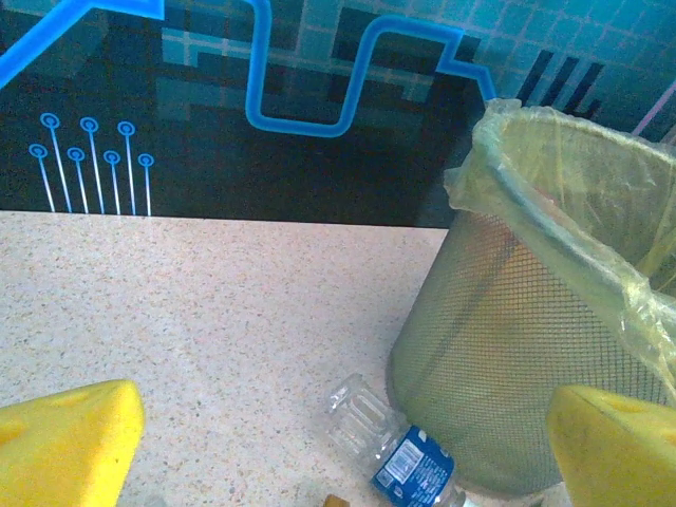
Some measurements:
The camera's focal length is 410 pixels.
(1) Determine the left-right offset of the blue-labelled bottle at (396, 449) from the fingertips.
Solution: 4.5 cm to the right
(2) Whether the bin at (507, 360) is to the gripper's right.
Solution: yes
(3) Wrist camera view: which way, up or down, to aim the gripper at the blue-labelled bottle at (396, 449)?
Solution: down
(4) After a 20 cm push forward along its pointing axis, is the end effector still shy of the blue-labelled bottle at (396, 449)?
Solution: no
(5) what's the forward distance to the bin at (507, 360) from the fingertips along the gripper's pointing direction
Solution: ~15.3 cm
